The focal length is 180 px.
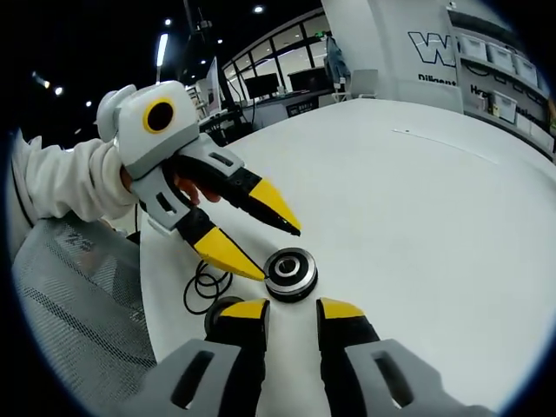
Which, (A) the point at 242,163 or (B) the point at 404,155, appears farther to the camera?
(B) the point at 404,155

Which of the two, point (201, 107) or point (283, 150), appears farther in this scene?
point (201, 107)

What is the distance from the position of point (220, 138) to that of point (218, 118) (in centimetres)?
275.9

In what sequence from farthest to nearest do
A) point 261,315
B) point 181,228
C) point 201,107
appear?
1. point 201,107
2. point 181,228
3. point 261,315

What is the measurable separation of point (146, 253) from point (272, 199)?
9.58 inches

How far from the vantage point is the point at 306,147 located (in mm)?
368

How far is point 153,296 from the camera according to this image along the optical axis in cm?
15.6

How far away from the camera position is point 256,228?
206 millimetres

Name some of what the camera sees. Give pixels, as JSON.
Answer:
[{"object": "black rubber ring", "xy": [227, 305]}]

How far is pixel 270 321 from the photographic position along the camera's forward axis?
0.392 ft

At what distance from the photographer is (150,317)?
0.134 metres

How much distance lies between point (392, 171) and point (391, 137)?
0.159m

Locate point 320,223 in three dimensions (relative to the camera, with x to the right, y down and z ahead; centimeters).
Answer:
(3.4, 1.1, 18.7)

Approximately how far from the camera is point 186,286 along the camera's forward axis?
16.2 centimetres

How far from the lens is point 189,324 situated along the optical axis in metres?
0.126

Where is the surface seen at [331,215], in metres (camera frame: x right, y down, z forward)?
(0.047, 0.003, 0.192)

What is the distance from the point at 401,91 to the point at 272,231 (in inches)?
44.29

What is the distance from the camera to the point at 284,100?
1.816 meters
